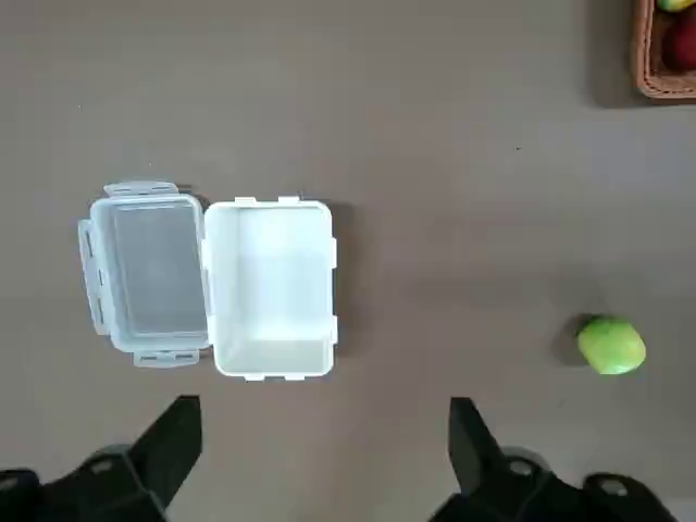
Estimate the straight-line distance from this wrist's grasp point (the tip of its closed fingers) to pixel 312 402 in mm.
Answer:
522

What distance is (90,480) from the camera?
92 mm

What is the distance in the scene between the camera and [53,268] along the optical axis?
1.985ft

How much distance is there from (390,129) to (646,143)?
0.35 metres

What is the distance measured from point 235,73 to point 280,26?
0.273ft

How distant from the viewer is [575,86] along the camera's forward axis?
560 mm

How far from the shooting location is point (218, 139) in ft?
1.88

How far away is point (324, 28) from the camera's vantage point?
545 mm

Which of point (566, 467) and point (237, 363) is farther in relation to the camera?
point (566, 467)

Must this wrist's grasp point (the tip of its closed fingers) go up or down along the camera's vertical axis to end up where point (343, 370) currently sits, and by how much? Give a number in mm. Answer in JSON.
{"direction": "down", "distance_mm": 106}

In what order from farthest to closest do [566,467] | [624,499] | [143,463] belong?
[566,467] > [143,463] > [624,499]

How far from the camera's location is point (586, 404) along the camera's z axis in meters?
0.66

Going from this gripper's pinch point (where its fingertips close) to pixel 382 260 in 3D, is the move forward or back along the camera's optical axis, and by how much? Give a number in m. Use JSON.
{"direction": "forward", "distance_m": 0.450}

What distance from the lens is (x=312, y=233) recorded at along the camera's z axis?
1.951 feet

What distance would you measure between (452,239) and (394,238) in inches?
3.30

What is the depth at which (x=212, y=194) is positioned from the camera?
23.07 inches

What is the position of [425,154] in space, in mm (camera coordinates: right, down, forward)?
(104, -153, 577)

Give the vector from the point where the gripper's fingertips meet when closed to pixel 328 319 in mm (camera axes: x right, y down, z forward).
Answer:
(-18, 14, 365)

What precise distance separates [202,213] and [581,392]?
2.053 feet

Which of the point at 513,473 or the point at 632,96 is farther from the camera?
the point at 632,96

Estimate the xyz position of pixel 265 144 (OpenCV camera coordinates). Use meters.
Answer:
(-0.114, -0.167, 0.573)

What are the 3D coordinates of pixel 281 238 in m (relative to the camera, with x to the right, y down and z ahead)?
(-0.097, -0.040, 0.597)

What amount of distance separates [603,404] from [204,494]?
652 millimetres

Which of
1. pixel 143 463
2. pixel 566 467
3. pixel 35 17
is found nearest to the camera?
pixel 143 463

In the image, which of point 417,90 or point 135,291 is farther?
point 135,291

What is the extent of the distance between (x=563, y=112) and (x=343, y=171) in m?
0.31

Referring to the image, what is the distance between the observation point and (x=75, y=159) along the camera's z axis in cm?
57.5
